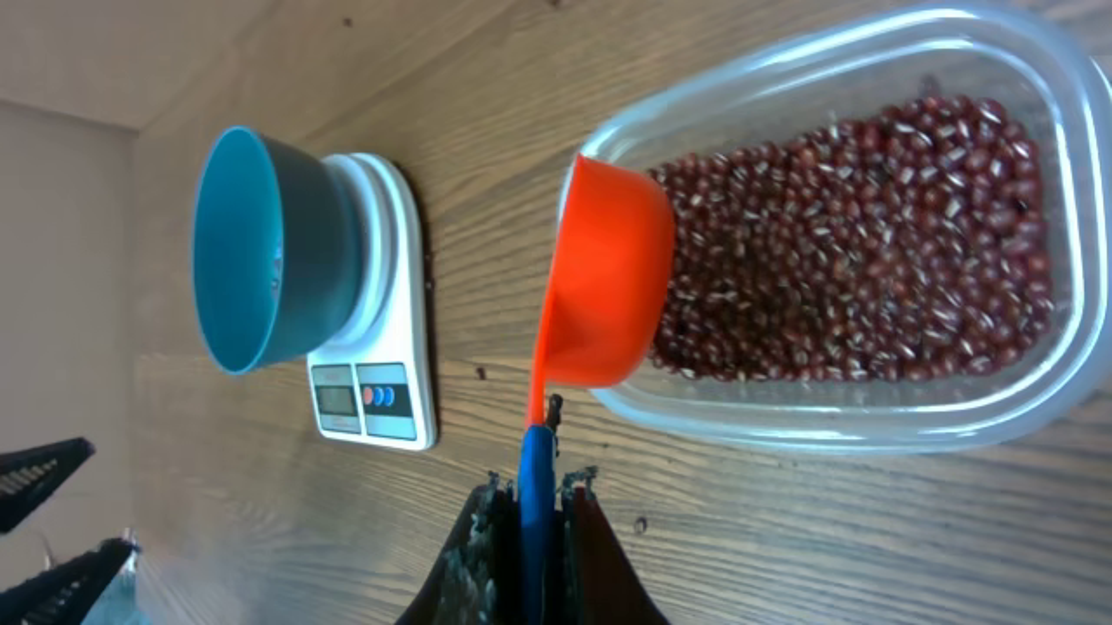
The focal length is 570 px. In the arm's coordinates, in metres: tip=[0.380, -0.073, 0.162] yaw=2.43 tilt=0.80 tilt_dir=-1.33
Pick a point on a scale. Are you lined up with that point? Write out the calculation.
Scale: at (369, 367)
Spot straight below the gripper: (764, 427)
Gap right in the picture ≈ -0.311 m
Gap up in the picture ≈ -0.007 m (as if seen from straight overhead; perspective puts the point's pixel above the landing spot)
Picture right, in the arm's axes = (cos(yaw), sin(yaw)) = (cos(2.43), sin(2.43)) = (-0.757, 0.653)
Picture up, in the arm's axes = (-sin(yaw), cos(yaw)) = (-0.653, -0.757)
Move = gap right × picture right + gap up × picture up = -0.311 × (-0.757, 0.653) + (-0.007) × (-0.653, -0.757) = (0.240, -0.198) m
Goal = tip + move = (0.380, -0.073) + (0.240, -0.198) = (0.620, -0.271) m
Length of the move = √(0.240² + (-0.198)²) = 0.311 m
Lined up (within 0.02 m)? 0.311 ≥ 0.02, so no
